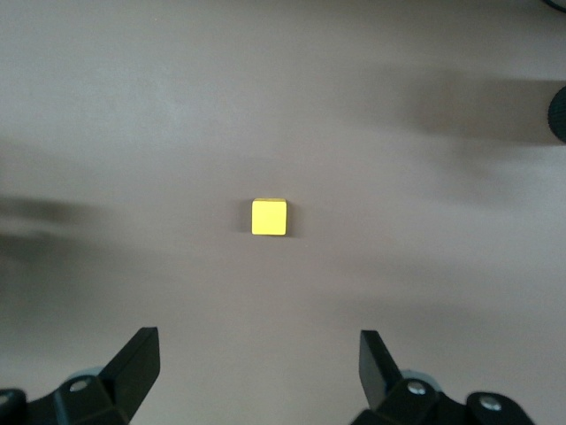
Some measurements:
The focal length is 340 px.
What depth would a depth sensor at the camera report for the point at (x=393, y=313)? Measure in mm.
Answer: About 561 mm.
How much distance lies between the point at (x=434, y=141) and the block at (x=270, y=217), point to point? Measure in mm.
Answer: About 277 mm.
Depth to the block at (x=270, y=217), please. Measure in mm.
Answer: About 496 mm.
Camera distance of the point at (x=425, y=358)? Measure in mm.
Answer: About 569 mm.
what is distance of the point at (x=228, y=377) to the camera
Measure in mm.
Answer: About 586 mm.
